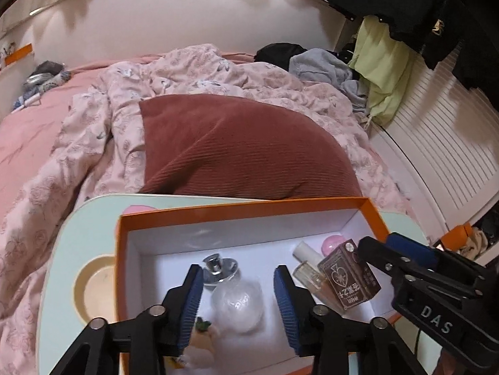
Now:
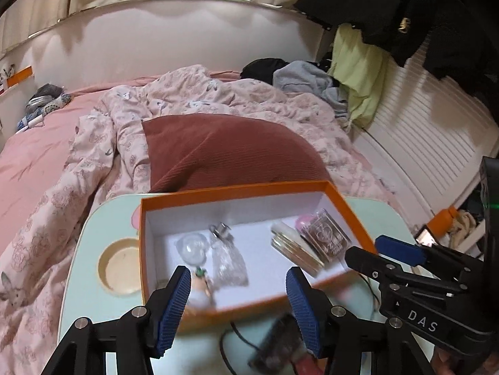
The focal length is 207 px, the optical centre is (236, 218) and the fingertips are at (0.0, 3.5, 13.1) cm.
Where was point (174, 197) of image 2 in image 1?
[163, 213]
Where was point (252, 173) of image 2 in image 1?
[271, 174]
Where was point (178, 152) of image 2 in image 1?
[179, 141]
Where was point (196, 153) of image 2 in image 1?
[201, 145]
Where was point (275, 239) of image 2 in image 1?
[298, 269]
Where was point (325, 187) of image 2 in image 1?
[362, 203]
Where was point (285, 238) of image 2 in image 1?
[309, 267]
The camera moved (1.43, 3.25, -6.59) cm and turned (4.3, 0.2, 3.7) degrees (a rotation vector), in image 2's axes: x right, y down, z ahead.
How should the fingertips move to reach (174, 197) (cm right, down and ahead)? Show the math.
In image 1: (163, 213)
Lens distortion: small
Corrected for the turn = (163, 213) rotated by (-4.3, -0.2, -3.7) degrees = (162, 233)
Parallax in y = 233 - 197 = 36 px
Pixels from centre = 233 - 218 = 15 px
Depth = (focal length × move down - pixels from centre × move ahead) / parallax = (207 × 3.25 - 15 × (-6.59)) / 36 = (672.75 - (-98.85)) / 36 = 771.6 / 36 = 21.4 cm
Right of the camera ≈ -6.7 cm
Down from the camera ≈ -2.2 cm
Offset = (right, down, depth) - fingertips = (-6.7, -2.2, 21.4) - (0.0, 3.5, 13.1) = (-6.7, -5.7, 8.3) cm
Is that point where the fingertips would close? no
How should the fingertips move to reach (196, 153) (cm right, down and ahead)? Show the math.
In image 1: (201, 145)
Lens distortion: small
Corrected for the turn = (201, 145) rotated by (-4.3, -0.2, -3.7) degrees = (197, 164)
Parallax in y = 164 - 153 = 11 px
Pixels from centre = 164 - 218 = -54 px
Depth = (focal length × move down - pixels from centre × move ahead) / parallax = (207 × 3.25 - (-54) × (-6.59)) / 11 = (672.75 - 355.86) / 11 = 316.89 / 11 = 28.8 cm
Right of the camera ≈ -5.9 cm
Down from the camera ≈ -9.3 cm
Offset = (right, down, depth) - fingertips = (-5.9, -9.3, 28.8) - (0.0, 3.5, 13.1) = (-5.9, -12.8, 15.7) cm
Is that point where the fingertips would close? no
